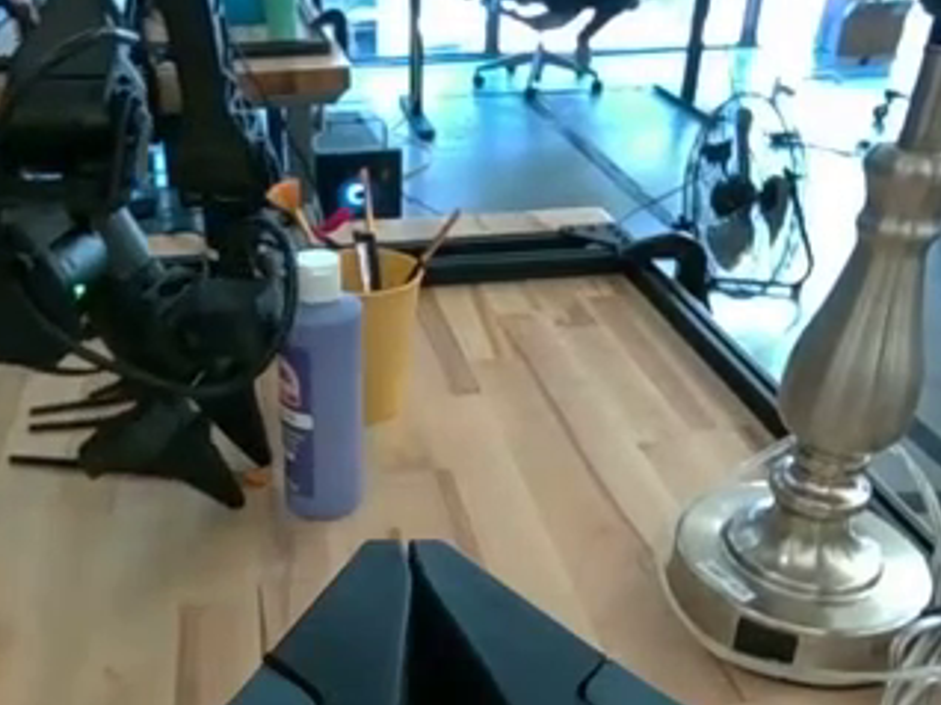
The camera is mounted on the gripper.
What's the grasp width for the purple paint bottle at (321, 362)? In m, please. ~0.046 meters
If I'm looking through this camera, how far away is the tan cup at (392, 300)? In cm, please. ~63.8 centimeters
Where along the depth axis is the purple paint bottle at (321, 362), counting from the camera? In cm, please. ~54.0 centimeters
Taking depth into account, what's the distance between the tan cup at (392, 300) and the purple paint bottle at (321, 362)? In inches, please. ~4.6 inches
